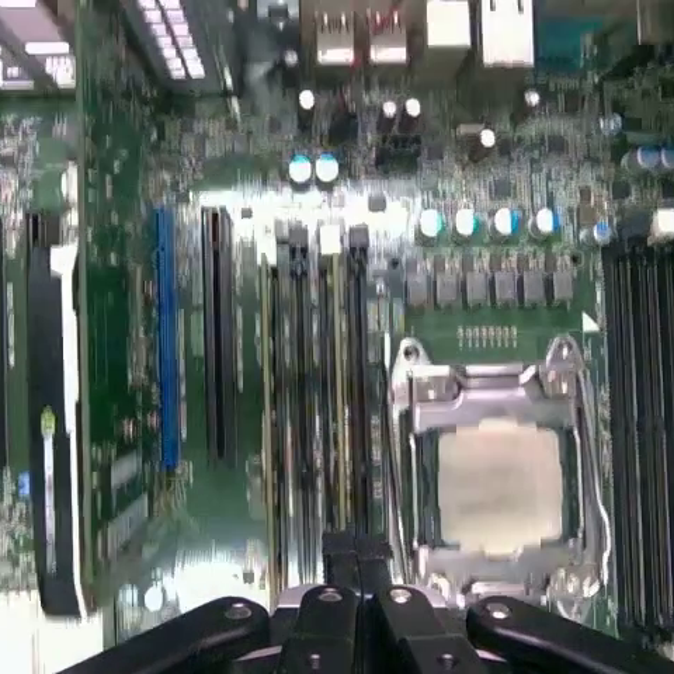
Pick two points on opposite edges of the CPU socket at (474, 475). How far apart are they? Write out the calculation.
Real span ≈ 7.2 cm
Endpoints: (400, 477), (599, 473)
Span in pixels = √((599 − 400)² + (477 − 473)²) = 199 px
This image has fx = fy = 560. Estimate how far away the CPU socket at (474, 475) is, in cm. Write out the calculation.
Distance = focal length × real span ÷ span in pixels = 560 × 7.2 ÷ 199 = 20.3 cm
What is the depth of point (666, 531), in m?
0.198
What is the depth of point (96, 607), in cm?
13.5
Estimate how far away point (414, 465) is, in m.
0.195
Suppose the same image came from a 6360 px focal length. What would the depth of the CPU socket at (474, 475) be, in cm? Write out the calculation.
Distance = focal length × real span ÷ span in pixels = 6360 × 7.2 ÷ 199 = 230.1 cm
